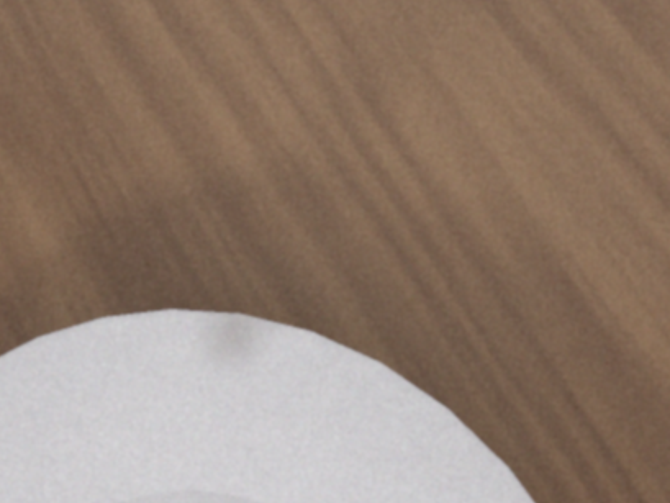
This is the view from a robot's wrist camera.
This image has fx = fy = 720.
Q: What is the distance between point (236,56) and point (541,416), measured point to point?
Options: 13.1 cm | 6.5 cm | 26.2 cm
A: 13.1 cm
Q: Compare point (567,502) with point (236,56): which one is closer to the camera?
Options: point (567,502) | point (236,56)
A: point (567,502)
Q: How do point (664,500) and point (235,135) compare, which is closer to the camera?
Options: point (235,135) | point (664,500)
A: point (664,500)
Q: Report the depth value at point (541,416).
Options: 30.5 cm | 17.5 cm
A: 17.5 cm
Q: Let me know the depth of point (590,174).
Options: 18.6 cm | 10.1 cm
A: 18.6 cm
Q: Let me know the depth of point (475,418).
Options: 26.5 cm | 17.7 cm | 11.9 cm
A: 17.7 cm
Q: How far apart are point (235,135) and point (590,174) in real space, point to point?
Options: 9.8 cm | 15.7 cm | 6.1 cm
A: 9.8 cm
